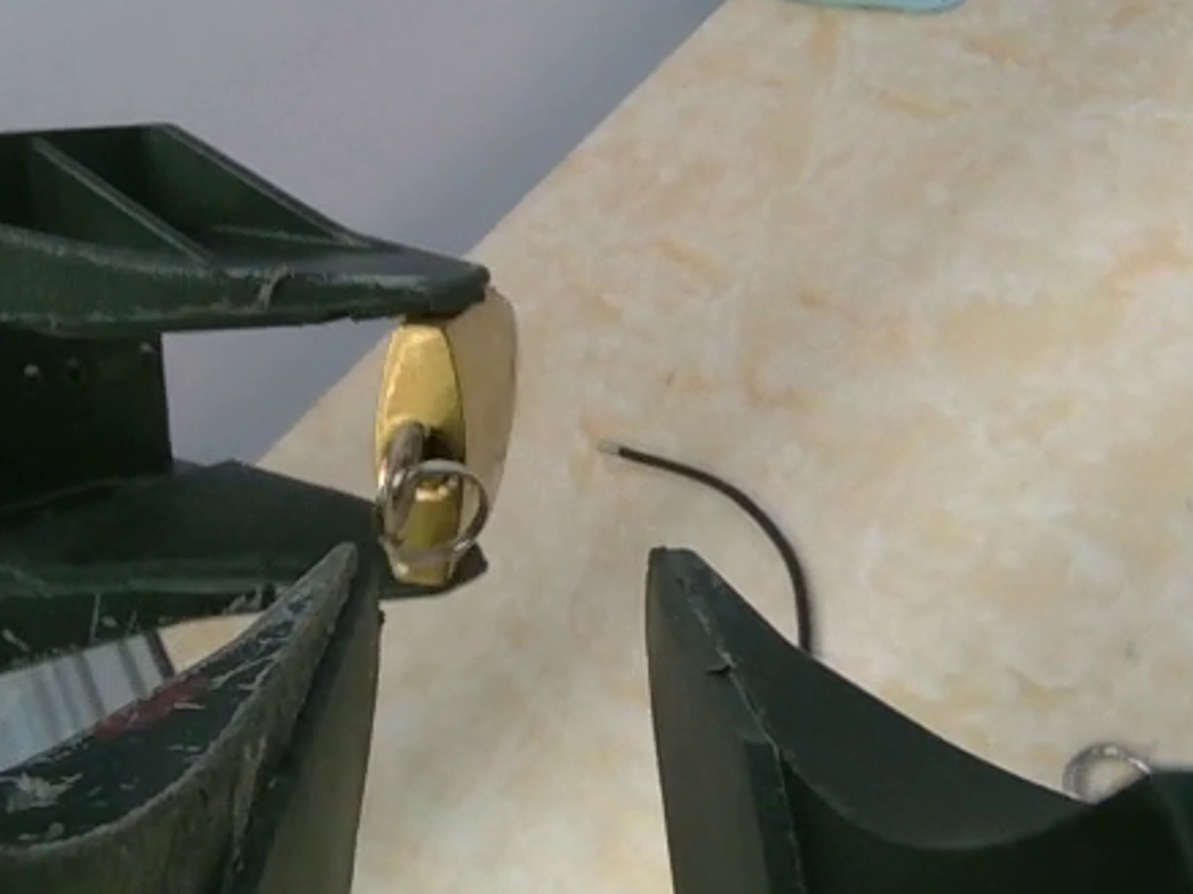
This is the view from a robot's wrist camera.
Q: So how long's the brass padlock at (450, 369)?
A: 38 millimeters.
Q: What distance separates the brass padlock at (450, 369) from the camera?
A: 155 millimeters.
